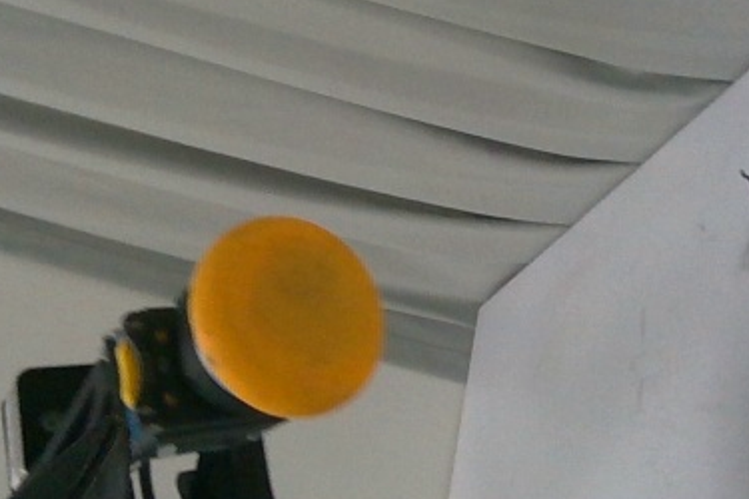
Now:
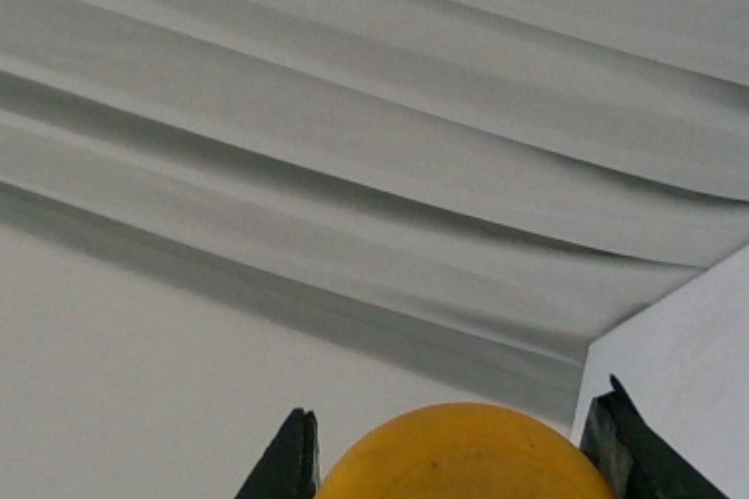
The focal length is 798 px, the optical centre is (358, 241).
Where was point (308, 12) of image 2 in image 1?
[194, 1]
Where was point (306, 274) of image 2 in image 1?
hidden
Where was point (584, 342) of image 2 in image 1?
[474, 305]
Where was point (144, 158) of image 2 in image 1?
[49, 148]
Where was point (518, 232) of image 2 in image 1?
[401, 200]
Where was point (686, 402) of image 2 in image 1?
[556, 343]
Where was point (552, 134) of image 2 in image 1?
[419, 105]
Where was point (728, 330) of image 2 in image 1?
[586, 276]
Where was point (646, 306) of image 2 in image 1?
[522, 265]
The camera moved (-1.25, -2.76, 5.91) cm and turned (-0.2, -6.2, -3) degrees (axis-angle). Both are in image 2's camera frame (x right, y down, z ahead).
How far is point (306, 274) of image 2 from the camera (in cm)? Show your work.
Same point in image 1: hidden, so can't triangulate
Depth by eye ≈ 83.8 cm
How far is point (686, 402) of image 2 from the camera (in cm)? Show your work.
Same point in image 1: (556, 343)
Lens distortion: small
Without the rotation = (556, 343) rotated by (0.2, 6.2, 3) degrees = (645, 356)
Disparity in y = 356 − 402 = -46 px
Pixels from centre = 356 − 241 = 115 px
Depth = (focal length × move down − pixels from centre × move ahead) ÷ disparity = (798 × (-2.76) − 115 × 5.91) ÷ (-46) = (-2202.48 − 679.65) ÷ (-46) = -2882.13 ÷ (-46) = 62.7 cm
